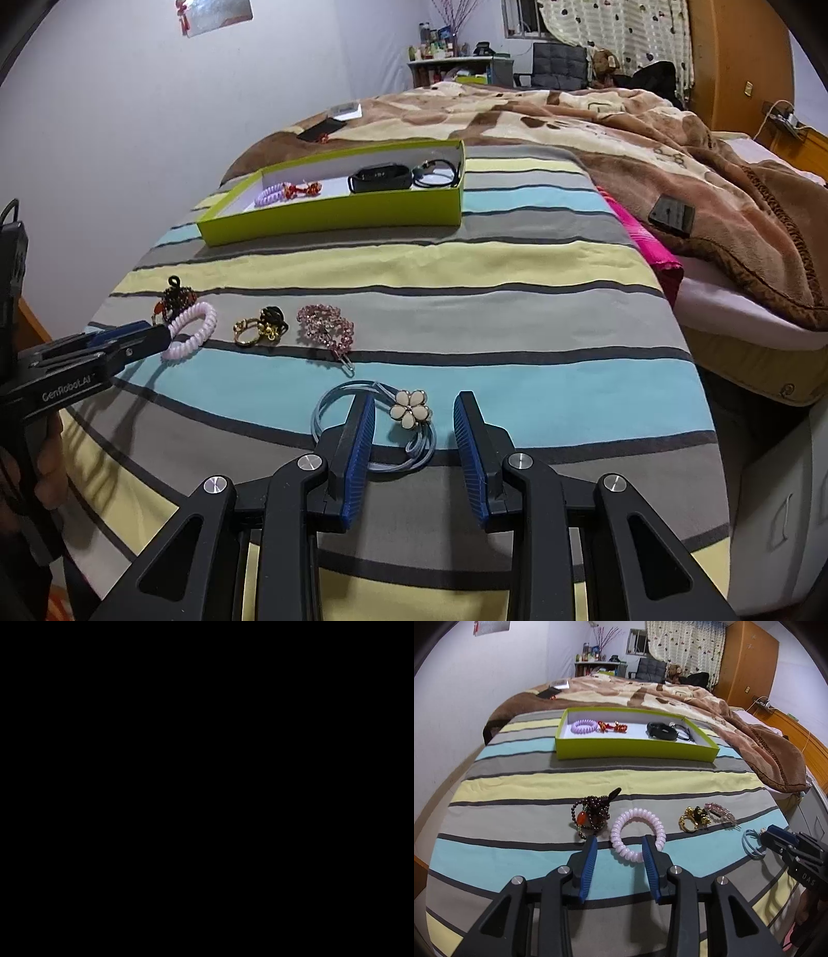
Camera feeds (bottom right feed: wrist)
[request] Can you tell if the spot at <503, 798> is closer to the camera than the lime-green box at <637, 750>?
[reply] Yes.
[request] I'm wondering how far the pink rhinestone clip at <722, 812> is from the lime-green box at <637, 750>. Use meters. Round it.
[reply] Just about 0.15 meters.
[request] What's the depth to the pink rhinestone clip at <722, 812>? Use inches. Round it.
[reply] It's 7 inches away.
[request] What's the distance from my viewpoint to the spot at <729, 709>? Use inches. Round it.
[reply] Roughly 39 inches.
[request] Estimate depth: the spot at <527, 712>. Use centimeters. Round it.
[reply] It's 53 centimeters away.
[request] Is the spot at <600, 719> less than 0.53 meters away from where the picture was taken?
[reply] Yes.
